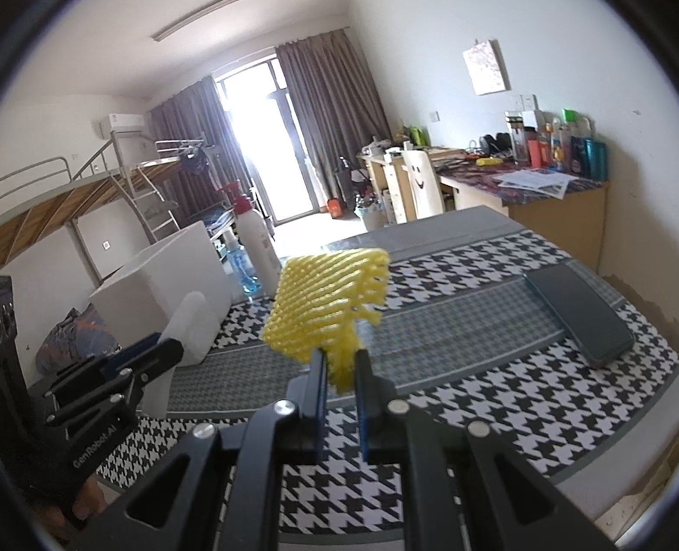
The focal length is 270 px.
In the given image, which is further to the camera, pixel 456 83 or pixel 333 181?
pixel 333 181

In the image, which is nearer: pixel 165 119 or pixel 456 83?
pixel 456 83

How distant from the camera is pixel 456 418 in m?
0.171

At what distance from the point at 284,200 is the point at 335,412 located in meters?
3.992

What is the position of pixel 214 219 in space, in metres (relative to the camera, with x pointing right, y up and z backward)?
(-1.646, 0.763, -3.173)

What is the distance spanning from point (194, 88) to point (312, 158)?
227.7 centimetres

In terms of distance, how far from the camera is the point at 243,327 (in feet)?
1.249

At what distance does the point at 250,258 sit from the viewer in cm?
40.4

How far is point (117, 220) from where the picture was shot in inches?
89.75

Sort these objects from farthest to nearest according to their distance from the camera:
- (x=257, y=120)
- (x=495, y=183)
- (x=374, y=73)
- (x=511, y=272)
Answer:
(x=257, y=120) > (x=374, y=73) > (x=495, y=183) > (x=511, y=272)

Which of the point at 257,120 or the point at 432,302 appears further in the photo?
the point at 257,120

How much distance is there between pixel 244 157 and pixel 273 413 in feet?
13.329

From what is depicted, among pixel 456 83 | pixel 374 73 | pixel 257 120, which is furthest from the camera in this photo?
pixel 257 120

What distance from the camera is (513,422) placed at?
0.484 ft

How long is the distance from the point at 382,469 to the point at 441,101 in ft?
7.260

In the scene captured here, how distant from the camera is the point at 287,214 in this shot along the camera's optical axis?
157.45 inches

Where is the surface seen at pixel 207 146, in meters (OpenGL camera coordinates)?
(-1.834, 1.824, -3.045)

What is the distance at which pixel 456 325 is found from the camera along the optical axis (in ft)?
0.858

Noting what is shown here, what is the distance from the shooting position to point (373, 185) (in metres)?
2.728

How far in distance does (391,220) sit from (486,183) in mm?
1902

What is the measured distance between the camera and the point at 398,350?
0.258 metres

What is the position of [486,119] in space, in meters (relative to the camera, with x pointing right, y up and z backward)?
(0.864, 0.935, -1.186)

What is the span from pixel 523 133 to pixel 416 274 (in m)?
0.977
